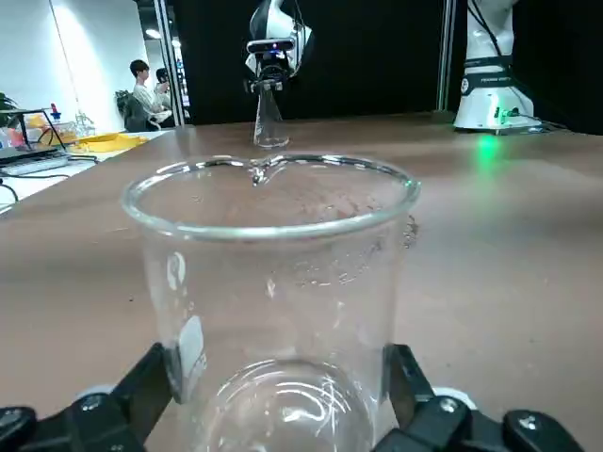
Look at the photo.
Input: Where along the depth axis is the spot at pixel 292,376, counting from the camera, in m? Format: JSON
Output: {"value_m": 0.165}
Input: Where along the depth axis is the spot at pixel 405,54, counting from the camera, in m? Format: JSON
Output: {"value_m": 1.552}
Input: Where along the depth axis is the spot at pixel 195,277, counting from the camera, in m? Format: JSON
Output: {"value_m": 0.159}
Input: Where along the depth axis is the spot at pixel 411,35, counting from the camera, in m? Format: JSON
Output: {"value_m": 1.524}
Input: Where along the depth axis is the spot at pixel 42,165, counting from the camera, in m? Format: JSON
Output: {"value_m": 0.848}
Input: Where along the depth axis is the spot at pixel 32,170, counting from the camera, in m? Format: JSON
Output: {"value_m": 0.804}
